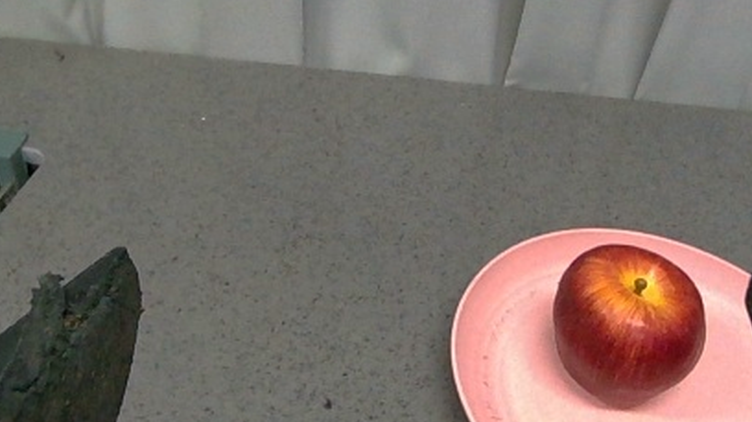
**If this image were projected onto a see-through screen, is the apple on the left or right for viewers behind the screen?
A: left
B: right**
A

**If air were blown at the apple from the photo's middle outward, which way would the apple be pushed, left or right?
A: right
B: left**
A

